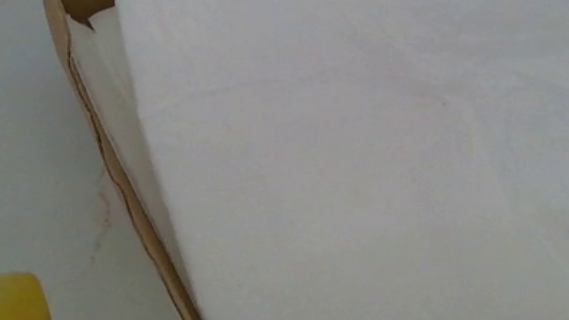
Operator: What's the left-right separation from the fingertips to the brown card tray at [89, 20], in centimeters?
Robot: About 8.3 centimeters to the left, I think.
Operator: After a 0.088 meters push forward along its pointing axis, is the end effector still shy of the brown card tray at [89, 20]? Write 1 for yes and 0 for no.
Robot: 1
